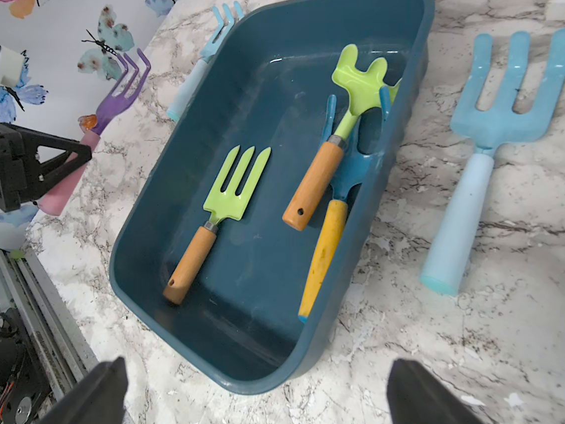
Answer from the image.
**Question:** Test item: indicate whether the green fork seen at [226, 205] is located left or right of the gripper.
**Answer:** Left

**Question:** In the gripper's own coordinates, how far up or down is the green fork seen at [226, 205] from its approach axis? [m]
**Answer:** 0.096 m down

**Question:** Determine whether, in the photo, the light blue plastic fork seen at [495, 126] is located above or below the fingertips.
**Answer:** Above

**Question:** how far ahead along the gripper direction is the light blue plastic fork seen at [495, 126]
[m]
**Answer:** About 0.198 m

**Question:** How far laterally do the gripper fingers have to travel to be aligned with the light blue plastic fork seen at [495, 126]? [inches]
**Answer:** 7.7 in right

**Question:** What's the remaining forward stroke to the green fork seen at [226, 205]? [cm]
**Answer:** About 27.4 cm

